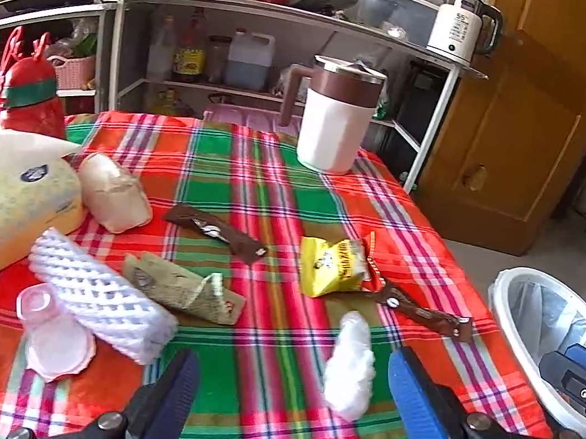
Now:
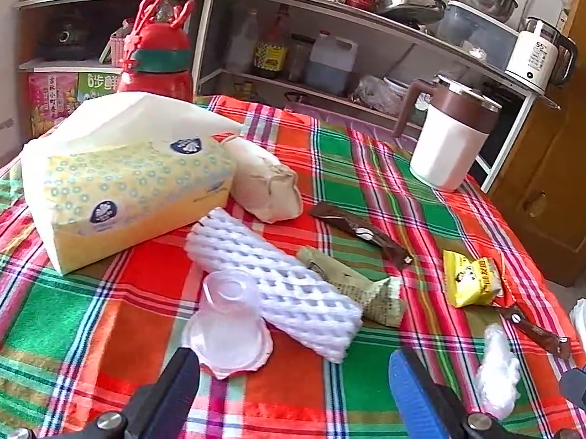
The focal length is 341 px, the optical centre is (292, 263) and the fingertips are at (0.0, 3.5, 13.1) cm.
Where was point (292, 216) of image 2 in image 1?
[137, 223]
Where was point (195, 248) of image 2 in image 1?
[35, 266]
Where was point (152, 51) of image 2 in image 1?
[20, 86]
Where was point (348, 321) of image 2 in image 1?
[144, 323]
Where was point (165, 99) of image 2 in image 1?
[15, 134]
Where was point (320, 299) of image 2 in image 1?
[120, 303]
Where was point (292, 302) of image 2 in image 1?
[97, 309]
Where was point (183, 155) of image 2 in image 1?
[29, 183]
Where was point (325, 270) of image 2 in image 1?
[152, 274]
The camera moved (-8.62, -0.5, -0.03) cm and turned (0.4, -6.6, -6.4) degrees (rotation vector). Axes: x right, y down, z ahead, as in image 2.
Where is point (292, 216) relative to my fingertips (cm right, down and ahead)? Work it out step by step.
In image 1: (137, 223)
Lens distortion: too large to triangulate
Depth by eye ≈ 25.5 cm
Right of the camera = (x - centre x) · depth / focal length = (292 - 292) · 25.5 / 341 = 0.0 cm
Down from the camera = (y - centre y) · depth / focal length = (216 - 263) · 25.5 / 341 = -3.5 cm
From the fingertips = (right, down, depth) - fingertips = (0.0, -3.5, 25.5) - (0.0, 3.5, 13.1) = (0.0, -7.0, 12.4) cm
Would the fingertips close on that exact spot? no
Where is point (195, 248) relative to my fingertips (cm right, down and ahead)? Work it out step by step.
In image 1: (35, 266)
Lens distortion: too large to triangulate
Depth by eye ≈ 18.6 cm
Right of the camera = (x - centre x) · depth / focal length = (195 - 292) · 18.6 / 341 = -5.3 cm
Down from the camera = (y - centre y) · depth / focal length = (248 - 263) · 18.6 / 341 = -0.8 cm
From the fingertips = (right, down, depth) - fingertips = (-5.3, -0.8, 18.6) - (0.0, 3.5, 13.1) = (-5.3, -4.3, 5.5) cm
Would the fingertips close on that exact spot? no
